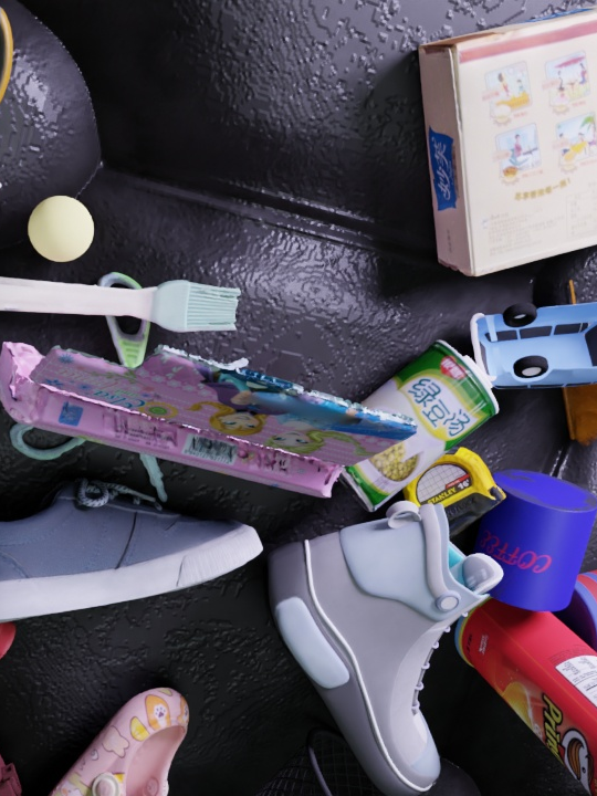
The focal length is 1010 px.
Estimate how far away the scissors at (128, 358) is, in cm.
69.3
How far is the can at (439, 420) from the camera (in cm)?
72.9
